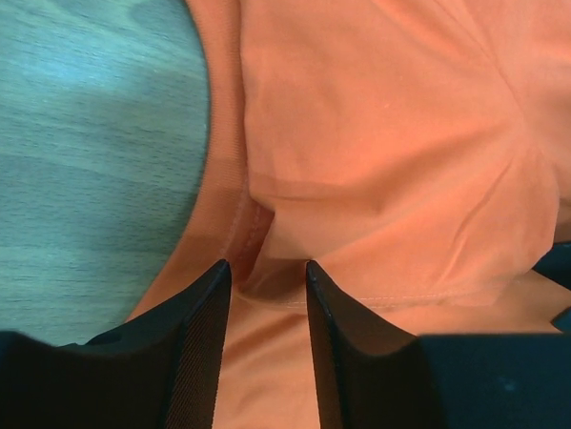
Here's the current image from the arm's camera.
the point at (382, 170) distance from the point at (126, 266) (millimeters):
118
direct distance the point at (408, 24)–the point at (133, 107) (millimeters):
116
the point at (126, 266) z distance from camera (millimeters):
152
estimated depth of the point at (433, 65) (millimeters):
164
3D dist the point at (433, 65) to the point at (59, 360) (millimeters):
173
